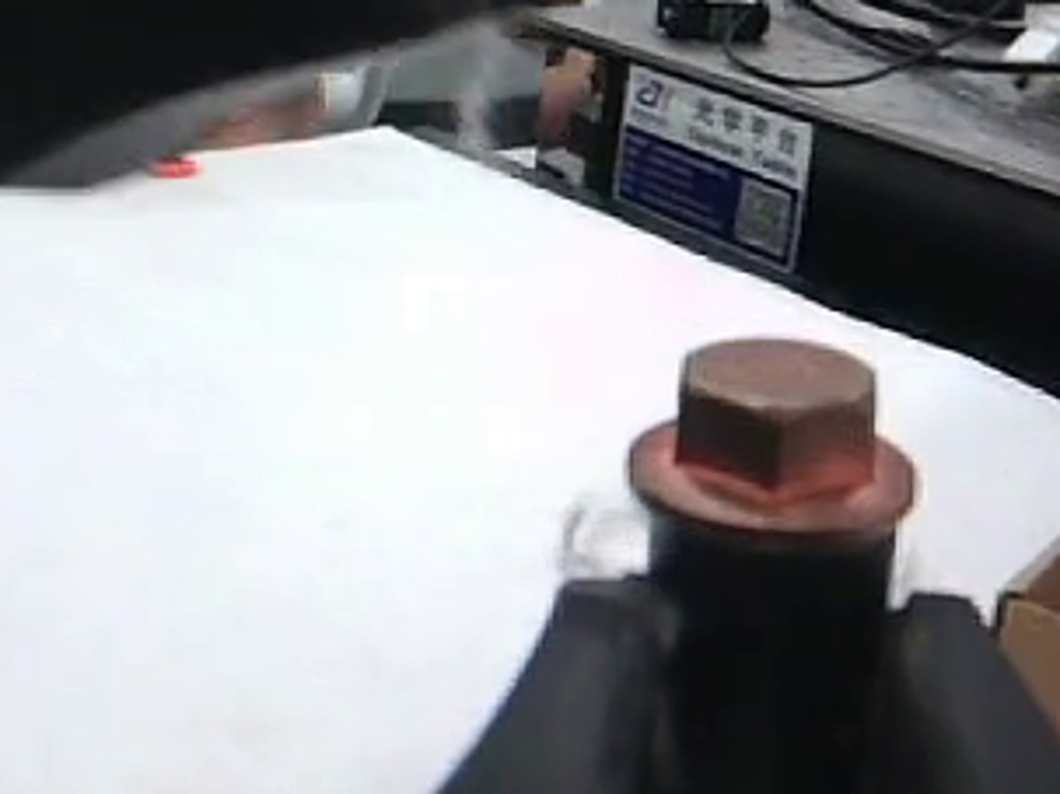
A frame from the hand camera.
**Question:** Let me know the depth of the bolt at 771,414. [cm]
**Answer:** 10.6

**Question:** Tell me the width of the bolt at 771,414 in the real world. [cm]
**Answer:** 1.3

